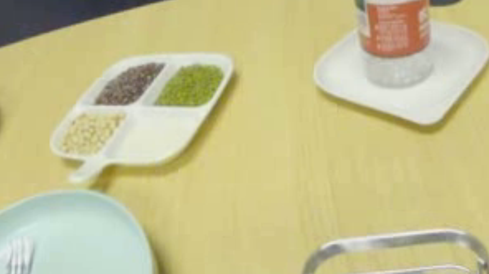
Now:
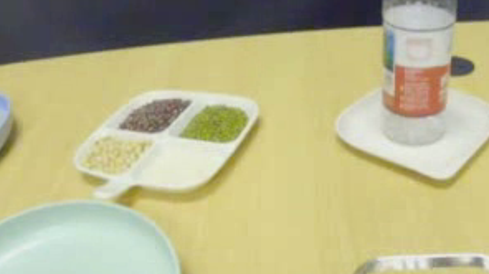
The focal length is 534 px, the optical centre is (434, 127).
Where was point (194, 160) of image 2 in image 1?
[168, 129]
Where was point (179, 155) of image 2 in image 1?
[153, 126]
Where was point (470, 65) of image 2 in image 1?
out of view
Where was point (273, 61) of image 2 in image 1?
[250, 11]
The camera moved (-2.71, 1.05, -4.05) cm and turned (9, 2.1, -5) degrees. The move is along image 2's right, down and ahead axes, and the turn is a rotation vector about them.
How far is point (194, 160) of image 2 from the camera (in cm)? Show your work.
Same point in image 1: (168, 129)
Lens distortion: too large to triangulate
Depth by eye ≈ 43.6 cm
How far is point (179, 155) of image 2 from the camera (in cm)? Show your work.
Same point in image 1: (153, 126)
Lens distortion: too large to triangulate
Depth by eye ≈ 44.2 cm
